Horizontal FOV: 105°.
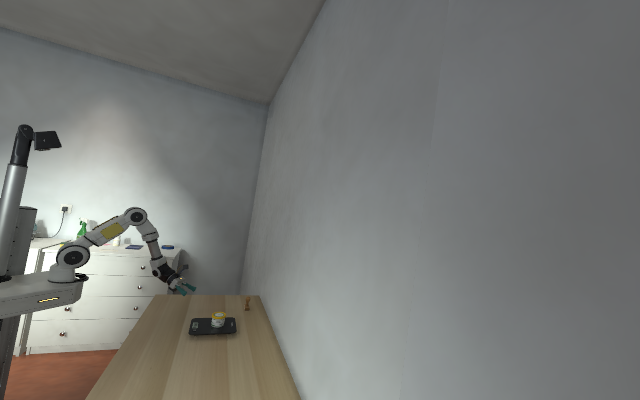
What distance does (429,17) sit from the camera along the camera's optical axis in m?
0.570

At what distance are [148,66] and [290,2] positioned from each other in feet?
6.064

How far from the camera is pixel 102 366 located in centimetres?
189.9

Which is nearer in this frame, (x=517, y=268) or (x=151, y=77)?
(x=517, y=268)

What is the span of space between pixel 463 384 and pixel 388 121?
560 mm

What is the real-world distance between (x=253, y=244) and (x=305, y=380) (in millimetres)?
1721

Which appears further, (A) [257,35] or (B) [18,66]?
(B) [18,66]

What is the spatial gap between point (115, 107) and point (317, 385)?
3.015 metres

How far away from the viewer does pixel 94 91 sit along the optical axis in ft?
7.835

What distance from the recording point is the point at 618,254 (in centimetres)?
19.7

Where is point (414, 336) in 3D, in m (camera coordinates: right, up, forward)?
(0.141, -0.204, 0.369)

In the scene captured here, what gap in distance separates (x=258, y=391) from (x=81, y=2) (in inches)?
103.29

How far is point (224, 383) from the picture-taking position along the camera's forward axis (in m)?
0.903

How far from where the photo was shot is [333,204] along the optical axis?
35.08 inches

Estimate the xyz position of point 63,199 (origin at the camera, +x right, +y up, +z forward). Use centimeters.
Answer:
(-239.1, 0.5, 230.8)

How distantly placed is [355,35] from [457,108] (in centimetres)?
76.6

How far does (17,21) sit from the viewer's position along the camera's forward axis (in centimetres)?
203.4

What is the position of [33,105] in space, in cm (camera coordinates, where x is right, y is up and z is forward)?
(-257.7, 85.0, 222.7)

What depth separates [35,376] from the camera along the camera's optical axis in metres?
1.715

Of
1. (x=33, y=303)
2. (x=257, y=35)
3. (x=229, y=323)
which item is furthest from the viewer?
(x=257, y=35)

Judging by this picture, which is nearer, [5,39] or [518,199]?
[518,199]

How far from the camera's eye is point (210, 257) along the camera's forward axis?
2.781 metres

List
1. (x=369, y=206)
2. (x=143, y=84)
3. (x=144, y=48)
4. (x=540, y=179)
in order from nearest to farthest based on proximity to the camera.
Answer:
(x=540, y=179), (x=369, y=206), (x=144, y=48), (x=143, y=84)
